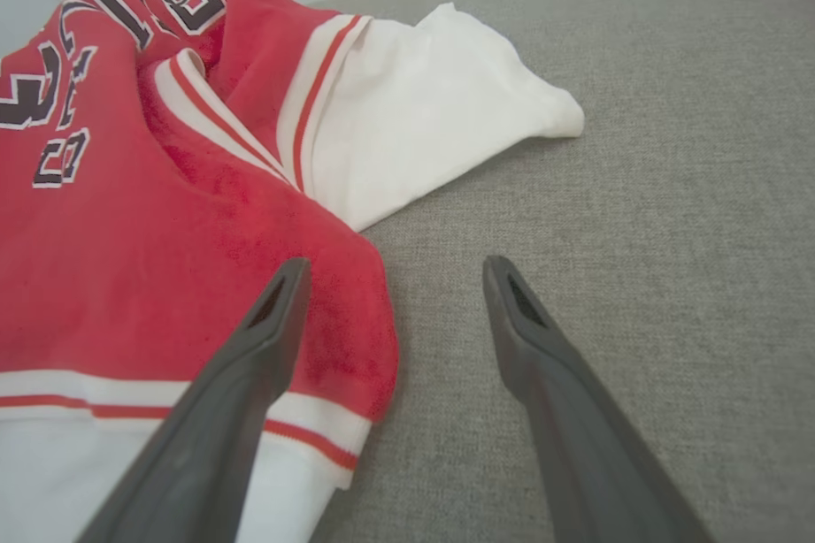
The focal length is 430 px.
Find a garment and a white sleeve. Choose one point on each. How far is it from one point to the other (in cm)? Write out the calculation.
Garment: pixel (299, 102), depth ≈ 17.9 cm
White sleeve: pixel (436, 97), depth ≈ 17.8 cm
Offset across the image ≈ 5.7 cm
Depth offset = 17.9 − 17.8 = 0.1 cm
Distance = √(offset across the image² + depth offset²) = √(5.7² + 0.1²) = 5.7 cm
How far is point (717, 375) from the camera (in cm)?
10.4
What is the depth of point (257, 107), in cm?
17.1
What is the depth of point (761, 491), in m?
0.089
